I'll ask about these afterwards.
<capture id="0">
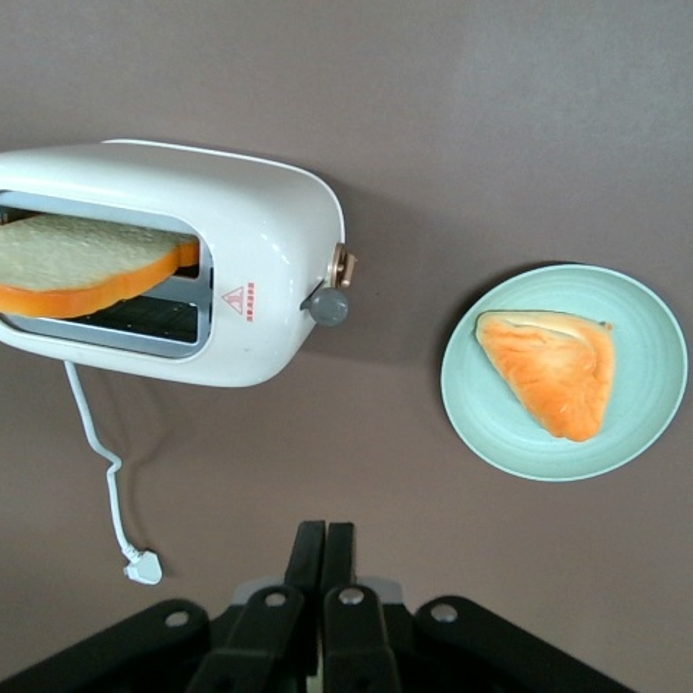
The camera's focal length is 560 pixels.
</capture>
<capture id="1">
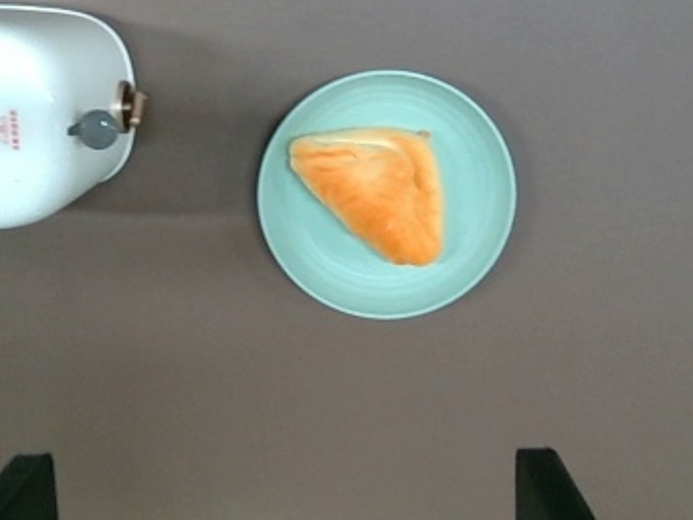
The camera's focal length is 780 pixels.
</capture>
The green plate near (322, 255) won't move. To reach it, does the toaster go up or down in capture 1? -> Down.
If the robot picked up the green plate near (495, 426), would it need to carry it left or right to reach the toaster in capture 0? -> Left.
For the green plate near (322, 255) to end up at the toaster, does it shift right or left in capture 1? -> Left.
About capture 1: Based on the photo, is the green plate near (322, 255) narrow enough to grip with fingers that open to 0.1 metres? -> No.
